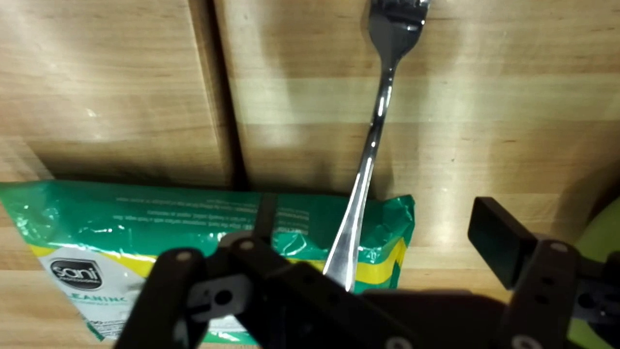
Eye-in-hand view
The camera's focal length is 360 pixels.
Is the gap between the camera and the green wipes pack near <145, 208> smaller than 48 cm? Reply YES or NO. YES
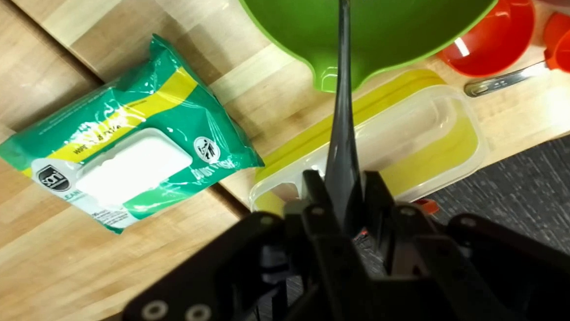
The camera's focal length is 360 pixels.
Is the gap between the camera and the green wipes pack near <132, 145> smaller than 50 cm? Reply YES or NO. YES
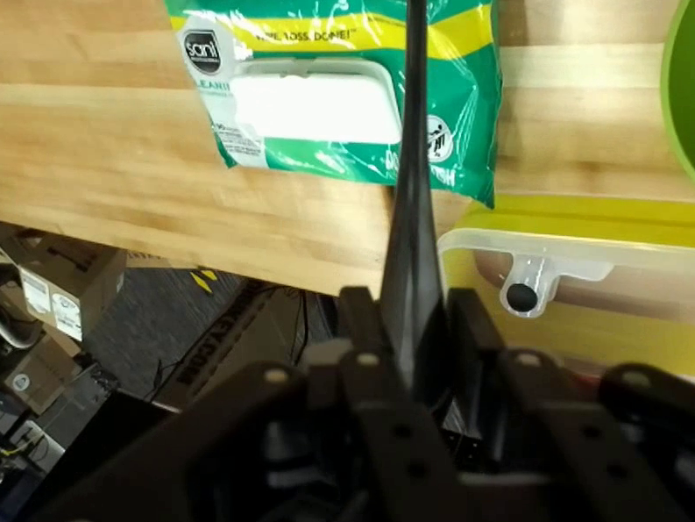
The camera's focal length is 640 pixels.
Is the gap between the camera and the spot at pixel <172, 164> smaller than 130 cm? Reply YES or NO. YES
